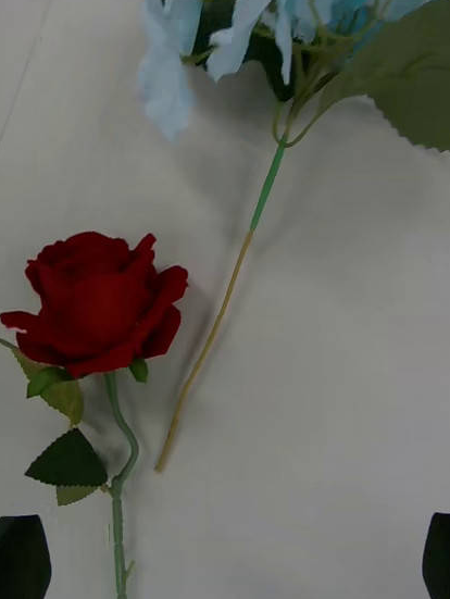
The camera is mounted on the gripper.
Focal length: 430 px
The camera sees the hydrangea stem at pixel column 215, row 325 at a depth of 10 inches.
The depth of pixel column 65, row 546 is 11 inches.
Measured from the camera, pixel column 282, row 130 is 9 inches away.
